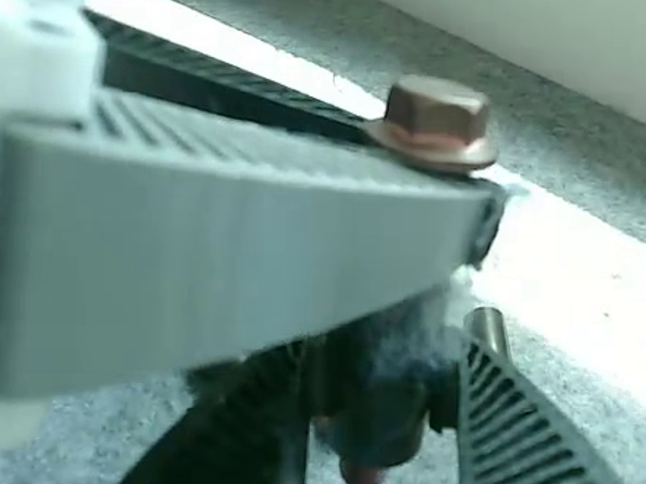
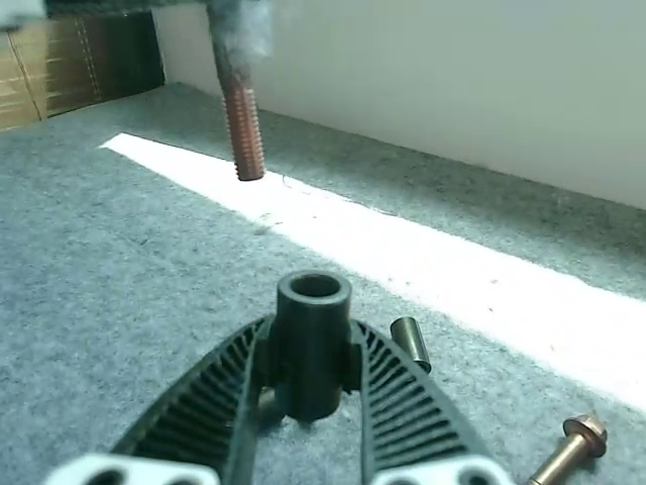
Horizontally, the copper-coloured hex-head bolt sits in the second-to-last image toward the right.
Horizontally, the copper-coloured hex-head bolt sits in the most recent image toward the right.
